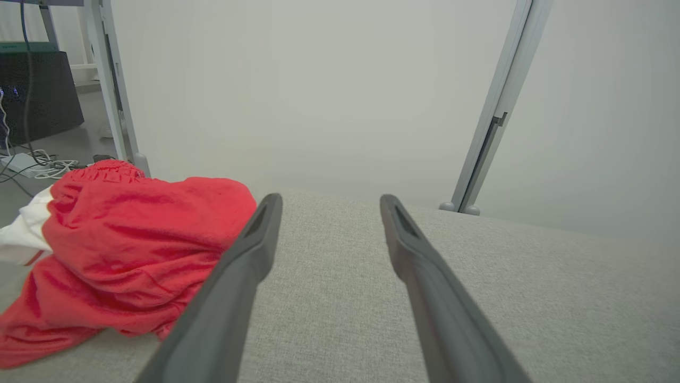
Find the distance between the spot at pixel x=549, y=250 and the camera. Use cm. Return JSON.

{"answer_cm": 36.4}

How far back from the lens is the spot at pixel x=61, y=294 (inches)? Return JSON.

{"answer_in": 6.9}

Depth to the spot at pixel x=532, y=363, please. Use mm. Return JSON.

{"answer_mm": 212}

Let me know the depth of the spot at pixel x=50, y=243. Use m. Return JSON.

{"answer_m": 0.172}

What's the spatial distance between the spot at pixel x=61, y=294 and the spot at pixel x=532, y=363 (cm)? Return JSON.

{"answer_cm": 37.1}

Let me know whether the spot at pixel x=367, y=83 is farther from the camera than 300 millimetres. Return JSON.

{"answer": true}

